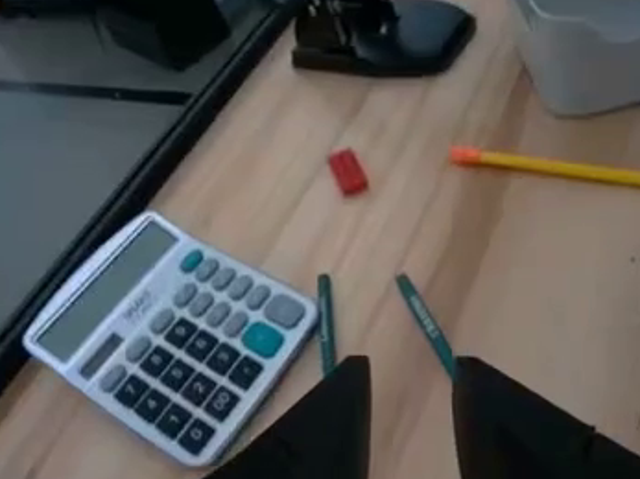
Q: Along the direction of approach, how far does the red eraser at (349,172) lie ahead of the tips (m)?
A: 0.339 m along the approach axis.
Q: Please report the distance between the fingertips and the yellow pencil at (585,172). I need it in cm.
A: approx 31.4 cm
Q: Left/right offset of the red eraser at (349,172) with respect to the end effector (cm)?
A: For the red eraser at (349,172): 2.5 cm left.
